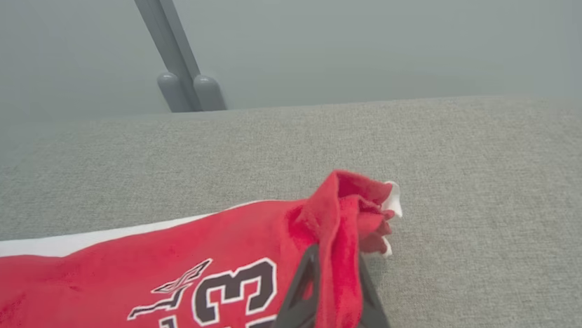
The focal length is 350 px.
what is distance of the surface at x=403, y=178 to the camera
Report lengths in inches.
8.5 in
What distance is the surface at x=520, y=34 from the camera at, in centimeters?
48.0 cm
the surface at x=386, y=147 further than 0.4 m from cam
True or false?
False
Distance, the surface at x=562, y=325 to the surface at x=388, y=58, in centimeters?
46.0 cm
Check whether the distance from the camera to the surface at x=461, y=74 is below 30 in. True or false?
True
